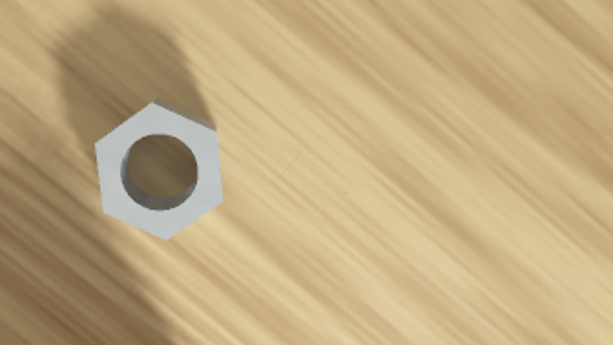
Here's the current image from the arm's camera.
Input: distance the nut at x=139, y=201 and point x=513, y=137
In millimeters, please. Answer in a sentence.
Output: The estimated distance from point x=513, y=137 to the nut at x=139, y=201 is 128mm.
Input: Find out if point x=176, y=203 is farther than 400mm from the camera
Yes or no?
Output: no
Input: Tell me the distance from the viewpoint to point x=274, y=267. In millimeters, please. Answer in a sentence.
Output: Point x=274, y=267 lies at roughly 259mm from the camera.
